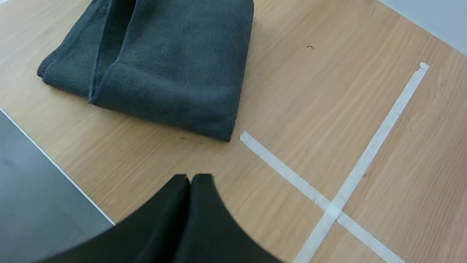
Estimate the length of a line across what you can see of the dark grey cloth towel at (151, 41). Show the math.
Physical span ≈ 20.3 cm
Edges: (77, 21), (244, 68)
Span in pixels = √((244 − 77)² + (68 − 21)²) = 173 px
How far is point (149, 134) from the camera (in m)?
0.35
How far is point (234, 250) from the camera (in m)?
0.07
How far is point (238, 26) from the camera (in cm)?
38.2
